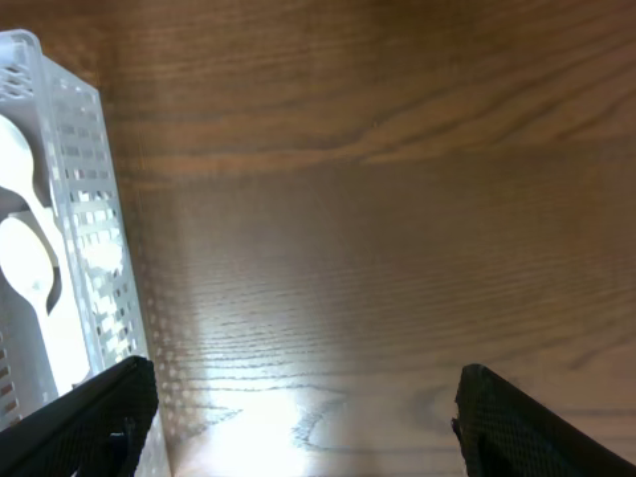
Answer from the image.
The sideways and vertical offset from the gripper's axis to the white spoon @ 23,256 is 8.1 inches to the left and 2.8 inches down.
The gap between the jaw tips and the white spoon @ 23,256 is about 11.7 inches.
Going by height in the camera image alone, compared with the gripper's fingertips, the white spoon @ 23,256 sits higher.
